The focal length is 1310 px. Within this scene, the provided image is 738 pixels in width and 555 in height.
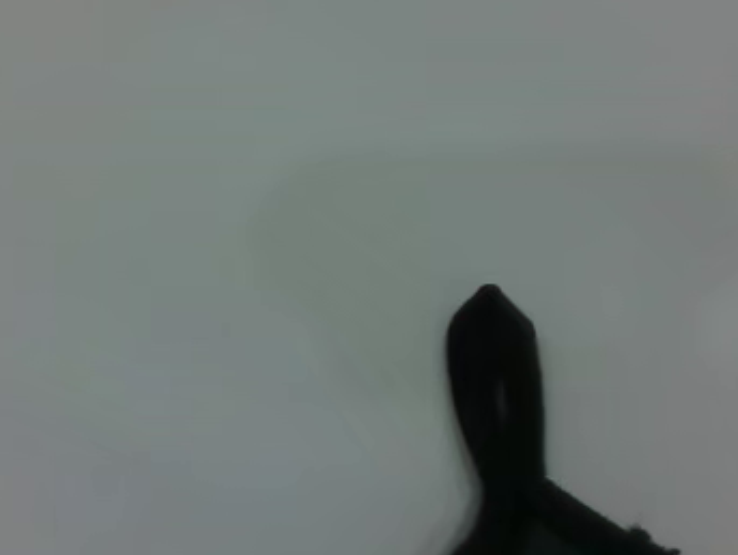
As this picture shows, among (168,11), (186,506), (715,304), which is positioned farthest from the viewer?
(168,11)

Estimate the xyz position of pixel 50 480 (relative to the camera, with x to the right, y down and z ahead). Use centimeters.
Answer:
(-5.9, 3.8, 24.0)

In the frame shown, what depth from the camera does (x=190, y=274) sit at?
10.64 inches

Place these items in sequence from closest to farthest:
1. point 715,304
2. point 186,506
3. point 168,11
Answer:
point 186,506 < point 715,304 < point 168,11

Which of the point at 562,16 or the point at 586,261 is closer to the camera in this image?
the point at 586,261

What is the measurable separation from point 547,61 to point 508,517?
0.119 m

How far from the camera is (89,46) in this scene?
305 millimetres

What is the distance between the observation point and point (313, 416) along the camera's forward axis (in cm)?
25.3

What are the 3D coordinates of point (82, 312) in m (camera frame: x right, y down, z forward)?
(-0.058, 0.007, 0.262)

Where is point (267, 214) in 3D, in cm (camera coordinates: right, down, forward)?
(-2.2, -1.4, 28.1)

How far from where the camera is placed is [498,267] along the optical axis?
0.276 meters

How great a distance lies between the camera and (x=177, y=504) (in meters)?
0.240

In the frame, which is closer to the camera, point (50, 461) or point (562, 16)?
point (50, 461)

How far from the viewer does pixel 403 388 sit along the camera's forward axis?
0.258 m

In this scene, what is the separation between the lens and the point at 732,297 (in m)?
0.276

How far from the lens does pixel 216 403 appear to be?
9.94 inches

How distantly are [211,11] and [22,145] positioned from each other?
59mm

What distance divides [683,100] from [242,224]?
0.106 m

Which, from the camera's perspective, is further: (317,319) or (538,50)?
(538,50)

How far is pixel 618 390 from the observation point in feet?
0.856

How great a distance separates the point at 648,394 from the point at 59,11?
0.534 ft

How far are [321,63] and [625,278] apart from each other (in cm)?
8.7

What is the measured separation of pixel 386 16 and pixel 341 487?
0.414 ft
